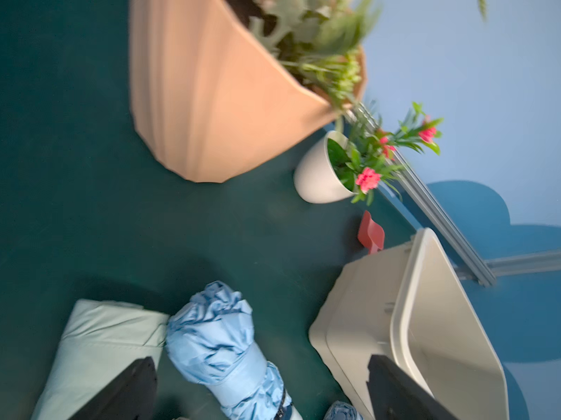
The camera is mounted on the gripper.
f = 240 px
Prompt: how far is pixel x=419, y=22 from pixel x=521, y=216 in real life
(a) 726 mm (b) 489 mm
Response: b

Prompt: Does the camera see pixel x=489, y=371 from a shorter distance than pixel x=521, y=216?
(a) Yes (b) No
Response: a

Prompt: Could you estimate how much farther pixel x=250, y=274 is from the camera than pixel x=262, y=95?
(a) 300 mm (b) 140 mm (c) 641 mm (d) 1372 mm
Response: b

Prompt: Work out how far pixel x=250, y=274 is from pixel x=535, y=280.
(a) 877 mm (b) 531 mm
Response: a

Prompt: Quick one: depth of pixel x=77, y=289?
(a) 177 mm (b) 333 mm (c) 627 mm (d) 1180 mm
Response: a

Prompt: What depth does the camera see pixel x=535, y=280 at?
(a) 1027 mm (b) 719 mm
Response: b

